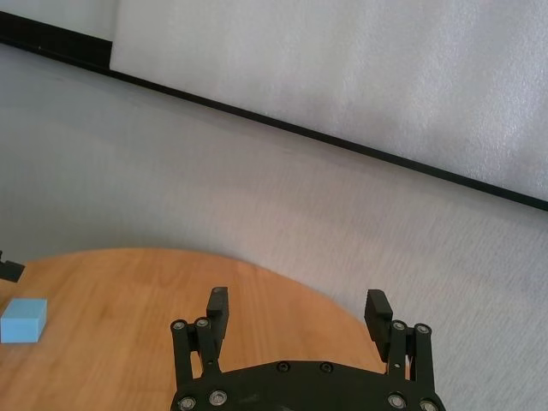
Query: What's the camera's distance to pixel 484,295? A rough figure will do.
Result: Seen from the camera, pixel 484,295 lies at a depth of 476 mm.
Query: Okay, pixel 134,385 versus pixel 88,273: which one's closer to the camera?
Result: Checking pixel 134,385 against pixel 88,273, the one with less depth is pixel 134,385.
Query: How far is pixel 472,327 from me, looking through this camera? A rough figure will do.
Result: Pixel 472,327 sits 492 mm from the camera.
